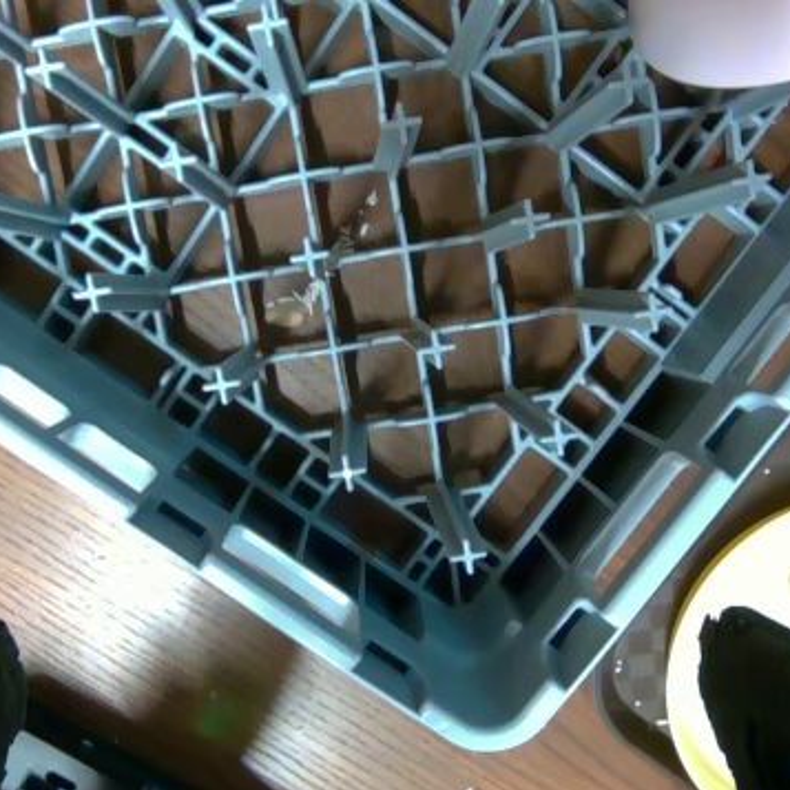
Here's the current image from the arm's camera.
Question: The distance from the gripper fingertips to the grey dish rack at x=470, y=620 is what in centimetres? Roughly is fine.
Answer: 25

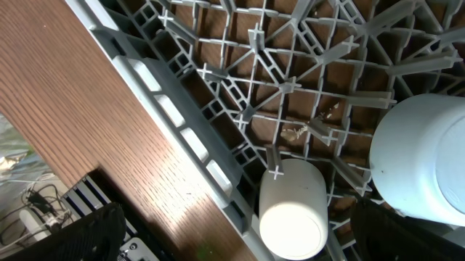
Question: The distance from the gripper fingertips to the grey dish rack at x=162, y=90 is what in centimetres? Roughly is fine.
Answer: 17

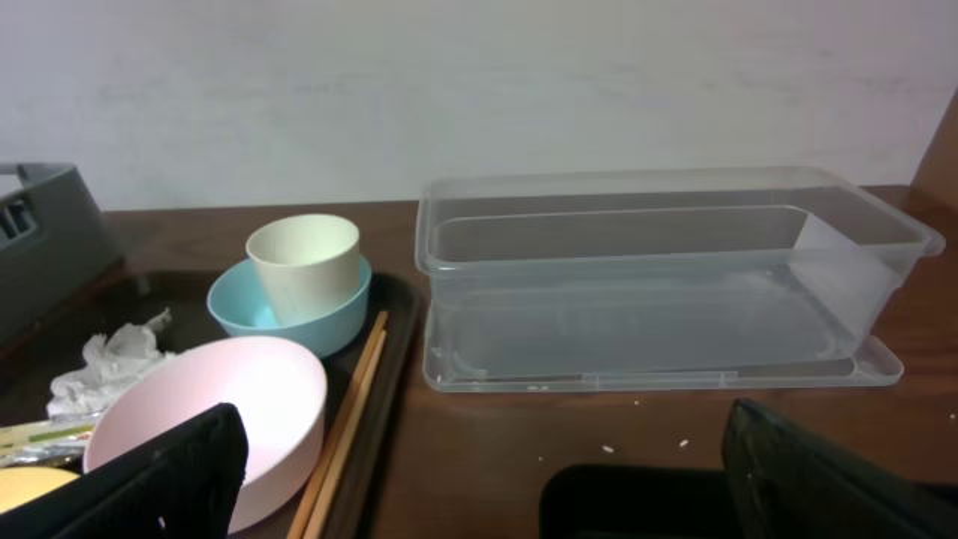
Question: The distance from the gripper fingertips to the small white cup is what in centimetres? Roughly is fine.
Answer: 31

